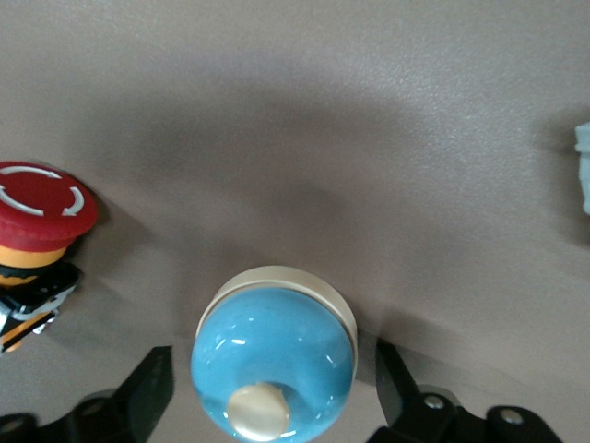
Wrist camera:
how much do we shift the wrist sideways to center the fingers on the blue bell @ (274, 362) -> right by 3 mm
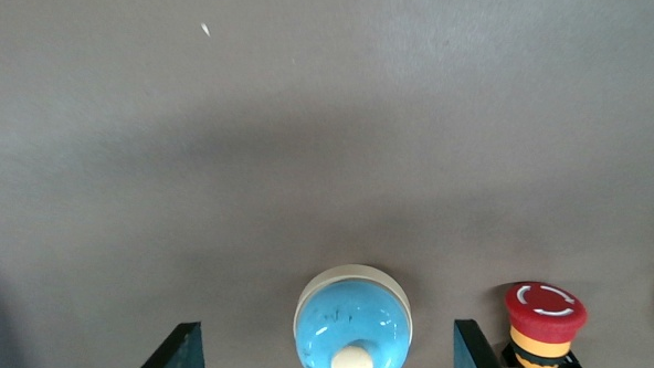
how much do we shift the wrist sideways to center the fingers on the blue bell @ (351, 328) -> right by 9 mm
